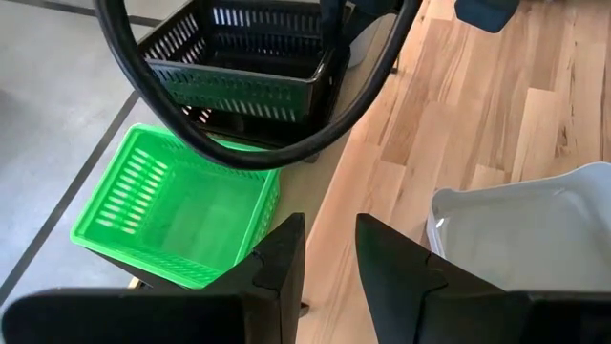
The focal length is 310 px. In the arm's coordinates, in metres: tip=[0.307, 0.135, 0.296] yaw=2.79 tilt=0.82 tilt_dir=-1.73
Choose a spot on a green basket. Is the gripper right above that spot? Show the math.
Green basket: at (177, 206)
Spot straight below the gripper: (367, 297)
Gap right in the picture ≈ -0.181 m
Gap up in the picture ≈ 0.077 m
Picture right, in the arm's axes = (cos(yaw), sin(yaw)) = (cos(2.79), sin(2.79)) = (-0.939, 0.344)
Picture up, in the arm's axes = (-sin(yaw), cos(yaw)) = (-0.344, -0.939)
Move = gap right × picture right + gap up × picture up = -0.181 × (-0.939, 0.344) + 0.077 × (-0.344, -0.939) = (0.143, -0.135) m
Goal = tip + move = (0.307, 0.135) + (0.143, -0.135) = (0.450, 0.000) m
Length of the move = √(0.143² + (-0.135)²) = 0.197 m
Lined up (within 0.02 m)? 0.197 ≥ 0.02, so no
